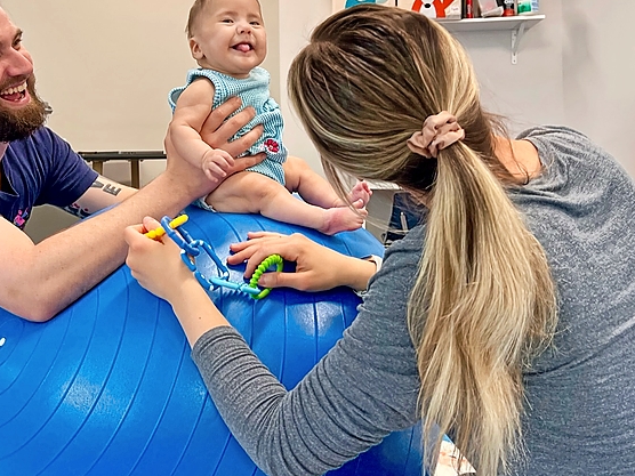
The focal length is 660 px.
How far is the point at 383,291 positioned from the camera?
2.64 ft

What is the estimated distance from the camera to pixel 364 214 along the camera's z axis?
4.25 feet

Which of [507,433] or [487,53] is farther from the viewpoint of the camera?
[487,53]

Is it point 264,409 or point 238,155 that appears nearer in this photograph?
point 264,409

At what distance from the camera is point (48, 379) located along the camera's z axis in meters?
0.98

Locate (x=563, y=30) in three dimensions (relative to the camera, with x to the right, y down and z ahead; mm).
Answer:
(1439, -1221, 3960)

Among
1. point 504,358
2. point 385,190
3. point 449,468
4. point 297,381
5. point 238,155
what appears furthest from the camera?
point 385,190

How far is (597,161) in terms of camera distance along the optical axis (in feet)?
2.95

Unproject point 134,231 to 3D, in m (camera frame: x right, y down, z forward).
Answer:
(-0.29, -0.01, 1.03)

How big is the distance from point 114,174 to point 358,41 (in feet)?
10.6

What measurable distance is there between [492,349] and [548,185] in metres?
0.22

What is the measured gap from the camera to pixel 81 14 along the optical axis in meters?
3.58

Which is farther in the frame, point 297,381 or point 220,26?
point 220,26

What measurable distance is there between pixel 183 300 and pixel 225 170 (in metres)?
0.34

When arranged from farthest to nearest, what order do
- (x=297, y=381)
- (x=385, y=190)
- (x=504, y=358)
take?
(x=385, y=190) > (x=297, y=381) > (x=504, y=358)

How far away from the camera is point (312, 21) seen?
3922 mm

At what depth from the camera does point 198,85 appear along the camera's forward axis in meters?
1.34

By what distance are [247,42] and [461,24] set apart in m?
2.70

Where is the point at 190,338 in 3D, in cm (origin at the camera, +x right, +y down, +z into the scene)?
(-18, 14, 92)

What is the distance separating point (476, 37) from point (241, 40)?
9.39 ft

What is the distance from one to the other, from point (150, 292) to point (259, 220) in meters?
0.25

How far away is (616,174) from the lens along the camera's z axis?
35.5 inches

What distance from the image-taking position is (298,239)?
1055 mm
